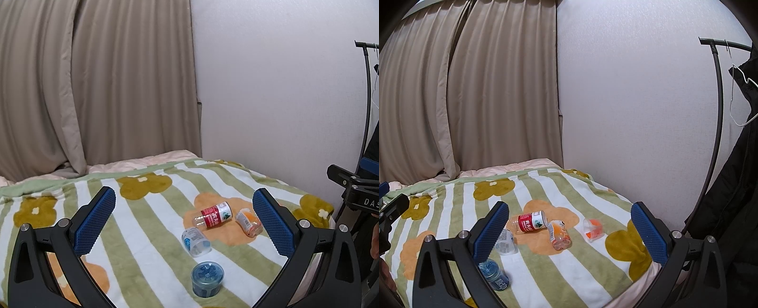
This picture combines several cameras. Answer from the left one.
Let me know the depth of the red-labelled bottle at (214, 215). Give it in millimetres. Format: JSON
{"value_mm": 463}
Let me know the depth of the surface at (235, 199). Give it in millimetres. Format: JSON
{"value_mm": 600}
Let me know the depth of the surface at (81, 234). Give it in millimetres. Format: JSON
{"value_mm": 62}
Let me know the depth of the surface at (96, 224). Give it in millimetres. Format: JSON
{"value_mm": 78}
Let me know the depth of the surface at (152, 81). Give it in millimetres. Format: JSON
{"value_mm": 994}
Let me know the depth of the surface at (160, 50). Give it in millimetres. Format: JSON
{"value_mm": 955}
